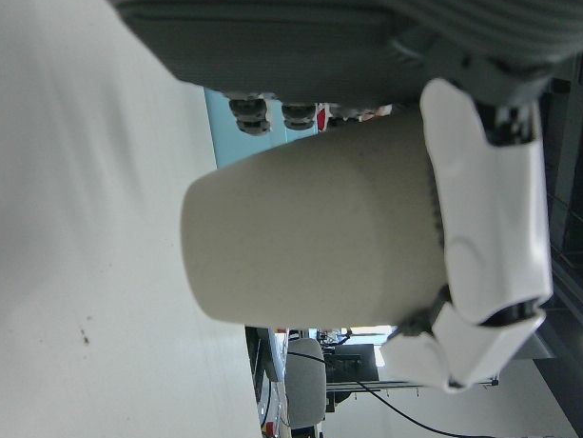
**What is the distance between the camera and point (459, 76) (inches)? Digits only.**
2.8

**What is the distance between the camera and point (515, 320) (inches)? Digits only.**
3.2

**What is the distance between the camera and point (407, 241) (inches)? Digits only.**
3.9

